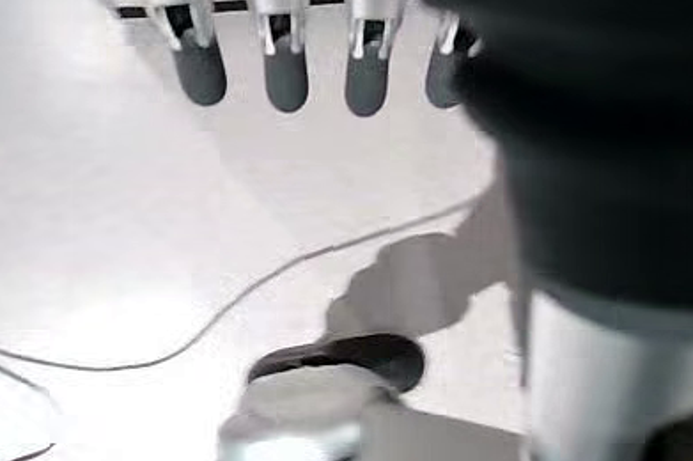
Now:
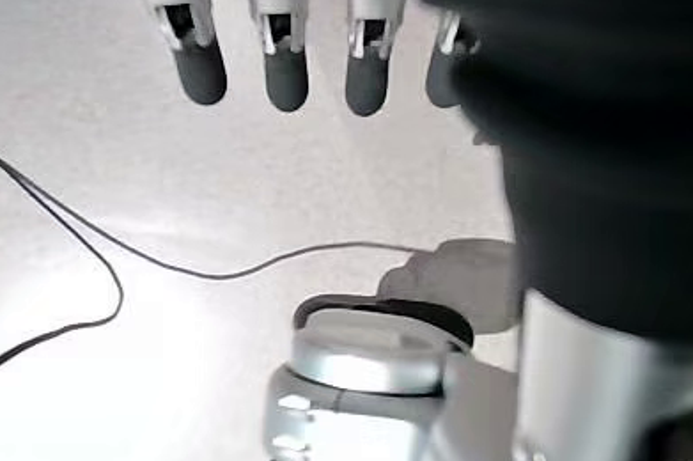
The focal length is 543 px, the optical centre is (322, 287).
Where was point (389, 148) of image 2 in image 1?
[292, 195]
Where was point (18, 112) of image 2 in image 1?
out of view
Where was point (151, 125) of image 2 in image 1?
[46, 238]
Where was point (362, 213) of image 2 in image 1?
[284, 266]
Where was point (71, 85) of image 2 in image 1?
out of view
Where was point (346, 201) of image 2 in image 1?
[265, 258]
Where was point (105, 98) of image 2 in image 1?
out of view
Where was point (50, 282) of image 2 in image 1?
out of view
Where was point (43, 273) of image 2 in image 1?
out of view
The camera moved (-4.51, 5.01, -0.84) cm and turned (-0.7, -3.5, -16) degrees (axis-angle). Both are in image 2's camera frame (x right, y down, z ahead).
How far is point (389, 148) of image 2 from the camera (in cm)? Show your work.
Match in image 1: (292, 195)
Lens distortion: small
With the camera's turn undone = (292, 195) rotated by (0.7, 3.5, 16) degrees = (352, 188)
Shift in y = 188 - 148 = 40 px
Pixels from centre = 188 - 287 = -99 px
Depth = (focal length · move down - pixels from centre · move ahead) / shift = (543 · 5.01 - (-99) · (-0.84)) / 40 = (2720.43 - 83.16) / 40 = 2637.27 / 40 = 65.9 cm
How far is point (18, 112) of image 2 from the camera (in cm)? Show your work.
Match in image 1: out of view, so can't triangulate
Depth by eye ≈ 65.6 cm
